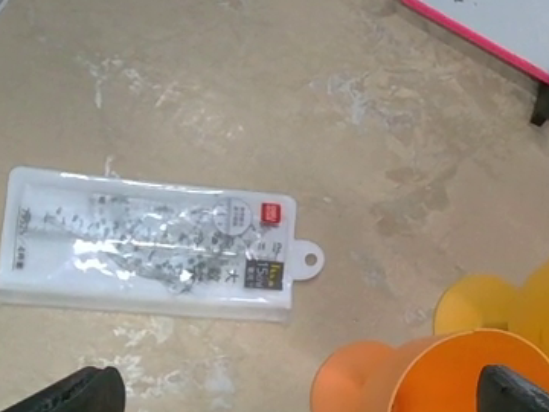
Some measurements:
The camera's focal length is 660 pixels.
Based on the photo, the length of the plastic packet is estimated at 192 millimetres.
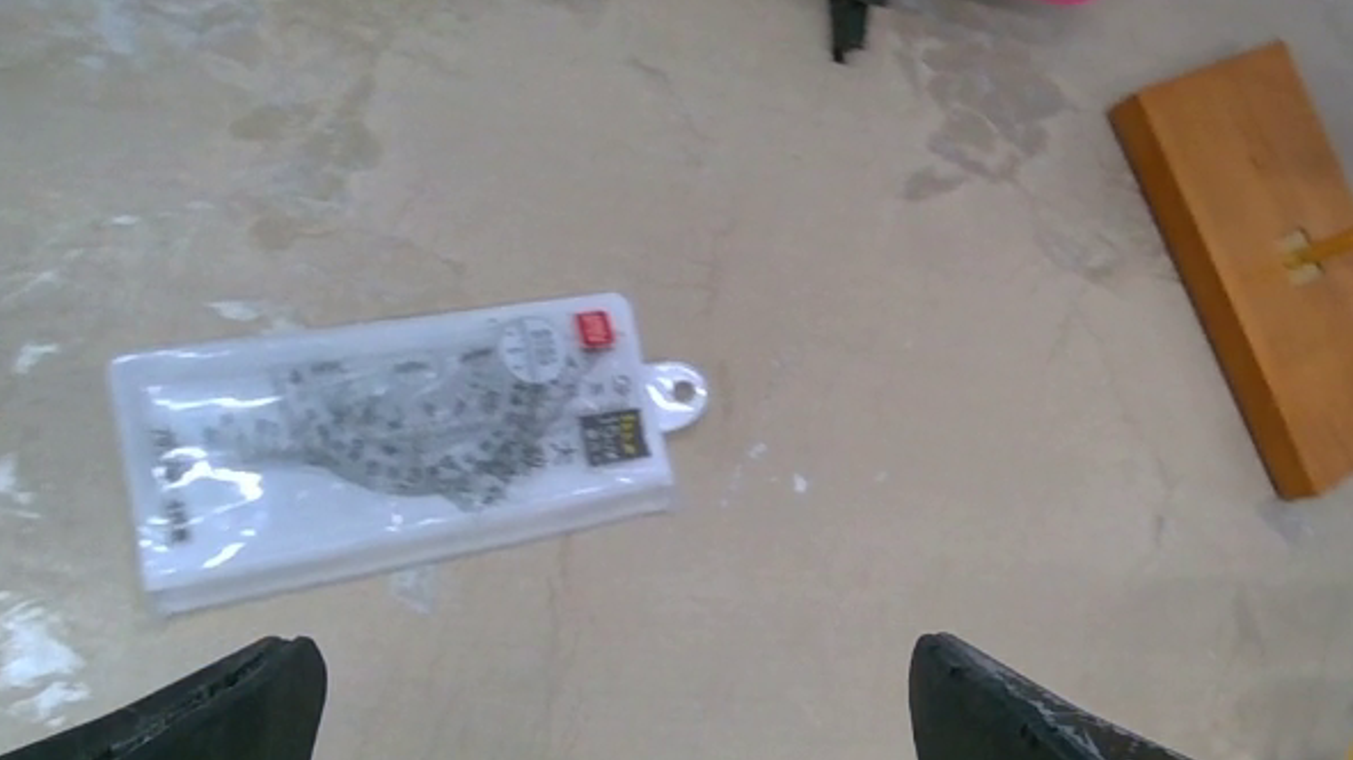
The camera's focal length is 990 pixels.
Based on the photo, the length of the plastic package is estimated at 195 millimetres.
